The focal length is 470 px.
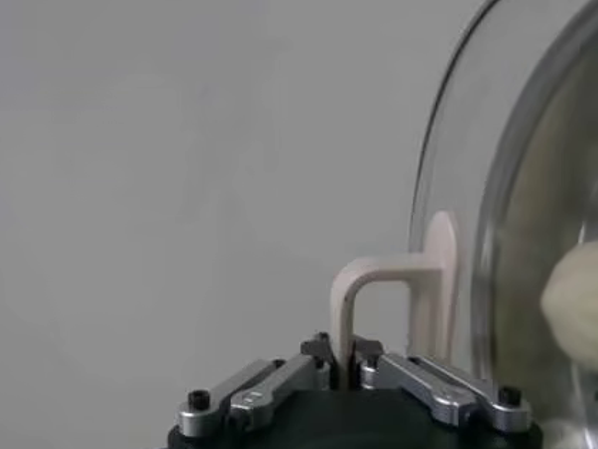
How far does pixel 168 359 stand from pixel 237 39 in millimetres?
357

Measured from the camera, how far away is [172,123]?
50.1cm

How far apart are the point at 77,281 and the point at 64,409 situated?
0.506 ft

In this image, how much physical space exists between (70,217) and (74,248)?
35 millimetres

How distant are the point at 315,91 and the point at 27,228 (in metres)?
0.348

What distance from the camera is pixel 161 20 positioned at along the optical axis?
0.490 meters

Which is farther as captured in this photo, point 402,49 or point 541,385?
point 402,49

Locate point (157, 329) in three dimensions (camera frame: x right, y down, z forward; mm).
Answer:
(-159, 119, 528)

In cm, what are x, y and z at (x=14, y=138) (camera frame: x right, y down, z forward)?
(-30.4, -9.1, 51.0)

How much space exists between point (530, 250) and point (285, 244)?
0.261 meters

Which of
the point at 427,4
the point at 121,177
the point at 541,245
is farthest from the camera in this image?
the point at 121,177

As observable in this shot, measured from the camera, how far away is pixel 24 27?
495 millimetres

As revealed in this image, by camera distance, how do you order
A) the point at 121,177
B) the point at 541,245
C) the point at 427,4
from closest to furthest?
the point at 541,245 < the point at 427,4 < the point at 121,177

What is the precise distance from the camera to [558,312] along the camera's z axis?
26.8cm

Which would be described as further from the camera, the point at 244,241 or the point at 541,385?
the point at 244,241

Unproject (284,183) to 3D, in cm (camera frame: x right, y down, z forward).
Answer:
(-1.6, -4.4, 50.2)

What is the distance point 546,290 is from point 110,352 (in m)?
0.457

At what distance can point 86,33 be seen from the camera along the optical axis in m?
0.495

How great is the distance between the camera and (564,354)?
1.037 feet

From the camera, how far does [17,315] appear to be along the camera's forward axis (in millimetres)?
533

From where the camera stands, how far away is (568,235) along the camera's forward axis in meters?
0.309

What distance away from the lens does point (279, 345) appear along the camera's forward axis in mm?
526
